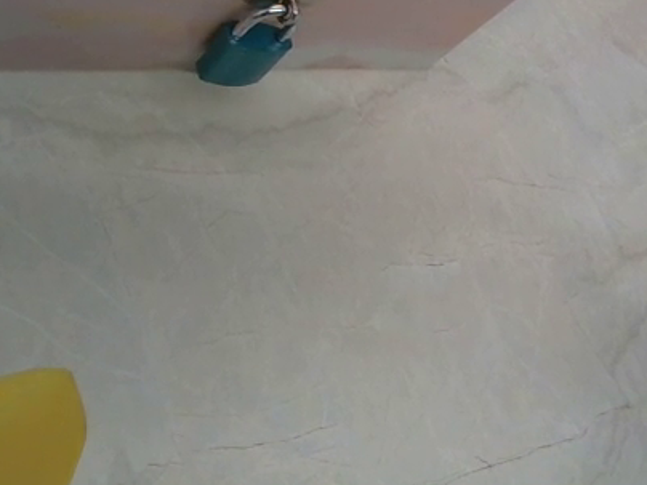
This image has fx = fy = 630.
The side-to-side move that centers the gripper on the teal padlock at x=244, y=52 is 4.8 centimeters left.
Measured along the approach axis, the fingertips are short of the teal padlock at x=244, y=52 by 13.2 centimeters.
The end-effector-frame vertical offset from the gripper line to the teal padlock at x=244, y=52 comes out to 1.6 centimeters up.
